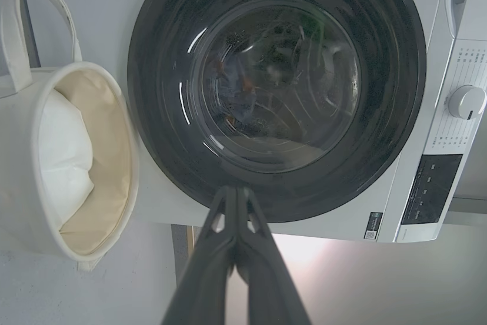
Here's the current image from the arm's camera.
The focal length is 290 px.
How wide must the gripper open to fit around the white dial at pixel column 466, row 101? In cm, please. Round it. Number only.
5

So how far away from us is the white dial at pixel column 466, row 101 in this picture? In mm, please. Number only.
454

